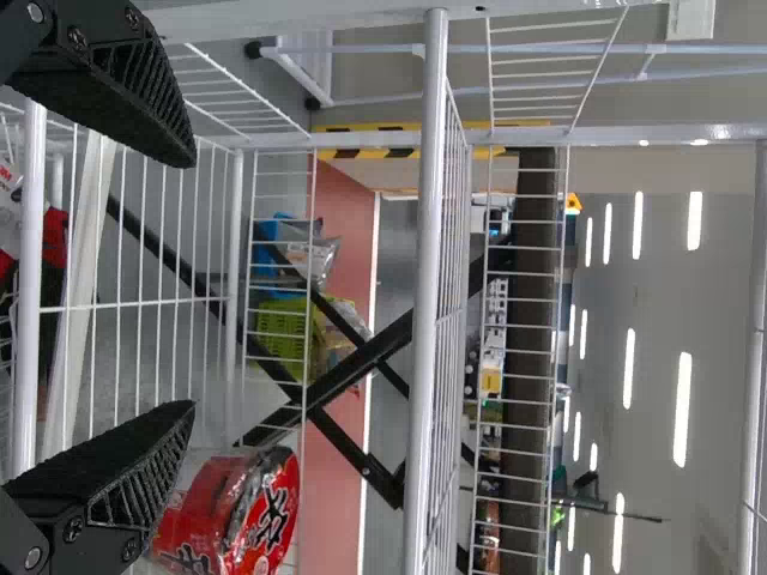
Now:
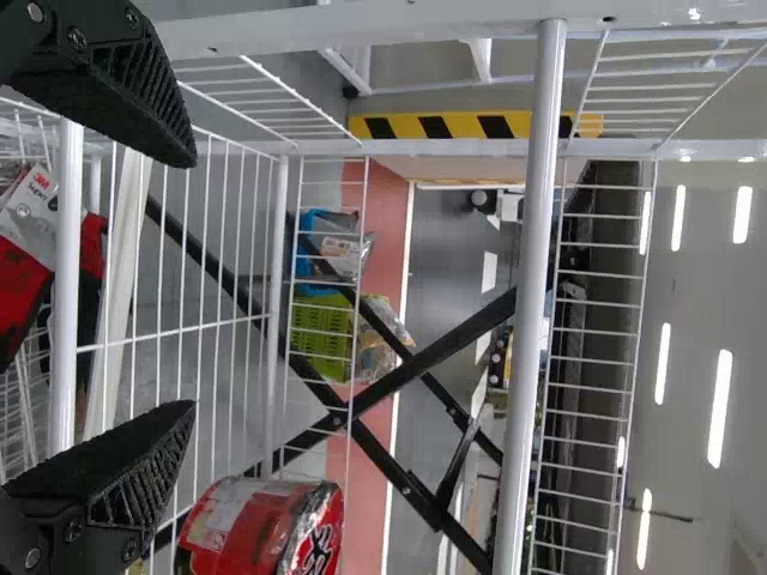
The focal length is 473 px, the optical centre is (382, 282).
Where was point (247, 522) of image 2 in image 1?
[203, 481]
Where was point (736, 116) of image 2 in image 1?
[672, 125]
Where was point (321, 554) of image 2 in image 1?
[277, 515]
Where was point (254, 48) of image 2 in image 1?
[198, 36]
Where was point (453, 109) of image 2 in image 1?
[411, 120]
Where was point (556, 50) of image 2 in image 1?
[440, 33]
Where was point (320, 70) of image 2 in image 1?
[284, 84]
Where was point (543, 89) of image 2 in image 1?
[429, 61]
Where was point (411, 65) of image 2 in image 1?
[373, 79]
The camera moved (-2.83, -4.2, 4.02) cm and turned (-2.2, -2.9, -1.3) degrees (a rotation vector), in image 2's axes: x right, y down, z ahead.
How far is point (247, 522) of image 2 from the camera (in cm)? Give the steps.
Match in image 1: (203, 481)
Lens distortion: small
With the camera's turn undone = (203, 481) rotated by (2.2, 2.9, 1.3) degrees = (228, 453)
Shift in y = 453 - 522 = -69 px
Pixels from centre = 453 - 282 = 171 px
Depth = (focal length * move down - pixels from centre * move ahead) / shift = (473 * (-4.2) - 171 * 4.02) / (-69) = (-1986.6 - 687.42) / (-69) = -2674.02 / (-69) = 38.8 cm
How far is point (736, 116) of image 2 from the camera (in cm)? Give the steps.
Match in image 1: (672, 125)
Lens distortion: small
With the camera's turn undone = (672, 125) rotated by (2.2, 2.9, 1.3) degrees = (714, 106)
Shift in x = 714 - 736 = -22 px
Pixels from centre = 714 - 382 = 332 px
Depth = (focal length * move right - pixels from centre * move ahead) / shift = (473 * (-2.83) - 332 * 4.02) / (-22) = (-1338.59 - 1334.64) / (-22) = -2673.23 / (-22) = 121.5 cm
